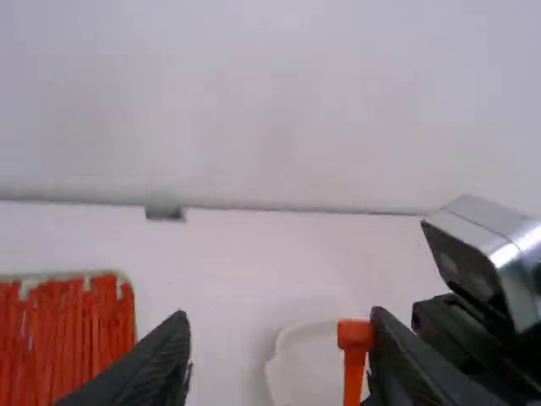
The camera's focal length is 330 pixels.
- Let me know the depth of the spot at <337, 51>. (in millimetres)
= 487
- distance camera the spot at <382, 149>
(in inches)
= 27.6
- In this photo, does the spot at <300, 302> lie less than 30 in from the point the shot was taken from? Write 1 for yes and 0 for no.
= 1
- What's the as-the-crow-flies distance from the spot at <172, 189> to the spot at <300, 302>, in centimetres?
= 29.0
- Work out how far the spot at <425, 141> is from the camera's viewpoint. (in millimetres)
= 738
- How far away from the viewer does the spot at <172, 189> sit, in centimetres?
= 56.2
